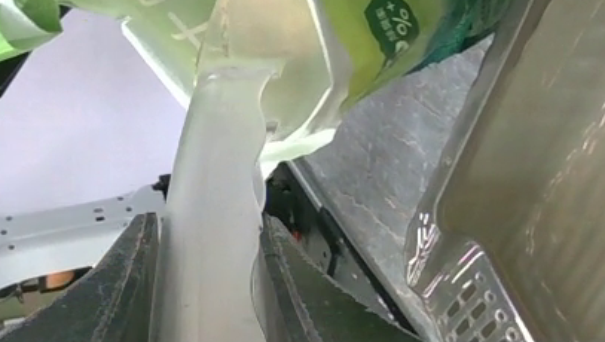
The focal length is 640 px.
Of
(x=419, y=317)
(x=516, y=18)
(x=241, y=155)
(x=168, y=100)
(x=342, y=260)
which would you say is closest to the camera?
(x=241, y=155)

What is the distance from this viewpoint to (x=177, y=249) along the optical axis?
0.417ft

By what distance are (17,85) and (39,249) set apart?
1.146 ft

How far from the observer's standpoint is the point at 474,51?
0.42 metres

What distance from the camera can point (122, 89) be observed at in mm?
899

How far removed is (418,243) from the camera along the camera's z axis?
35.5 centimetres

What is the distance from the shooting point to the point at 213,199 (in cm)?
13.6

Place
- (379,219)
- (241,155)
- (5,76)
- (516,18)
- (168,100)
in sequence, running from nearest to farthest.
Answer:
(241,155), (516,18), (5,76), (379,219), (168,100)

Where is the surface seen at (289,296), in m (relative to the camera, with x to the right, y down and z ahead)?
(-0.002, 0.019, 0.096)

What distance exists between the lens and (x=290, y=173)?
697 millimetres

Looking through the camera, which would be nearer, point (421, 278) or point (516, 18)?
point (516, 18)

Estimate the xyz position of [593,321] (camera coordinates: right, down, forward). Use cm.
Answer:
(15.0, 7.9, 35.9)

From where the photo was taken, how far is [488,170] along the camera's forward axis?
1.068ft

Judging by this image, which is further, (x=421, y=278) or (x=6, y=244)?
(x=6, y=244)

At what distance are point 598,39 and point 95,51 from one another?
694mm

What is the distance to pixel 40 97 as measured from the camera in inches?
33.58

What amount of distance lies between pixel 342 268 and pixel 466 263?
0.983 feet

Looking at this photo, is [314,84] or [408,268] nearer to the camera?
[314,84]

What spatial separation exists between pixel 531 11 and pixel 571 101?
3.41 inches

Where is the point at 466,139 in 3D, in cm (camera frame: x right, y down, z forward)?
(7.3, -1.5, 30.3)

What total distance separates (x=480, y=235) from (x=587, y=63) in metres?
0.10

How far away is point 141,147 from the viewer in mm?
971

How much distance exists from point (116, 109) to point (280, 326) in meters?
0.87
